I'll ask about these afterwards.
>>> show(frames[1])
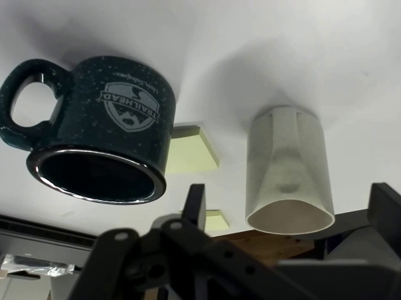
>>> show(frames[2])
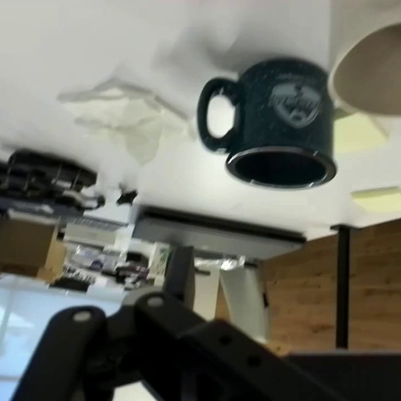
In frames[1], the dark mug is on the left.
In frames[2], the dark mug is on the right.
